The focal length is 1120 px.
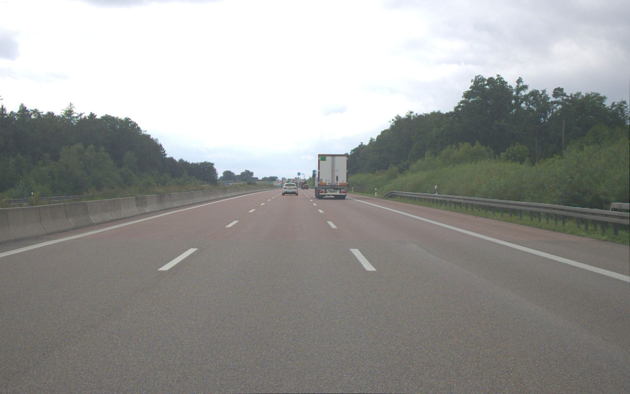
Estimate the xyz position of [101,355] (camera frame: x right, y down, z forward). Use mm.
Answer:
(-1846, 1403, 9813)

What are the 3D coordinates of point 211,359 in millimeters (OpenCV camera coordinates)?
(-879, 1427, 9719)

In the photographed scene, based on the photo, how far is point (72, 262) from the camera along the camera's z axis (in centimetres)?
2065

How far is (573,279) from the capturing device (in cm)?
1718

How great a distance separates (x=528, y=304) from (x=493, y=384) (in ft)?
18.8

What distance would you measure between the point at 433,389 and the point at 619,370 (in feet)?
5.96

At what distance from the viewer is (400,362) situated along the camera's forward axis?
31.4 ft

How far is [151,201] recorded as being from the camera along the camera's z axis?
50865 mm

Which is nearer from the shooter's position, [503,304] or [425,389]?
[425,389]

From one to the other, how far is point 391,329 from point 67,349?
3409 millimetres

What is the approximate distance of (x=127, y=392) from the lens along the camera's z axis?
814 cm

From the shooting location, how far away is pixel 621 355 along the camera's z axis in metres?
9.89

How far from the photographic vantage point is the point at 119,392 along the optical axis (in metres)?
8.19

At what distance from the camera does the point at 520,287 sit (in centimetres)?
1633

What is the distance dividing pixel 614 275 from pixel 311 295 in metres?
5.91

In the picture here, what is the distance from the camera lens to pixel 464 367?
939 centimetres

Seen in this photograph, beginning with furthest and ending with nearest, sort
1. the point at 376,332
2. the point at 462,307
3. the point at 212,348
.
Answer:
1. the point at 462,307
2. the point at 376,332
3. the point at 212,348

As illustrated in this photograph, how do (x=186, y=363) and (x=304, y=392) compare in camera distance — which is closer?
(x=304, y=392)

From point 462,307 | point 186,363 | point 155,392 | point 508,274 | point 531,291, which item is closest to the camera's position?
point 155,392

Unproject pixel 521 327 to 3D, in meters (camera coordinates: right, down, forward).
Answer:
(2.19, 1.40, 11.78)

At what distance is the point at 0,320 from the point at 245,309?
2.87 meters

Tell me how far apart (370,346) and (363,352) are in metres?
0.30

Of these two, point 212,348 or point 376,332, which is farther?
point 376,332
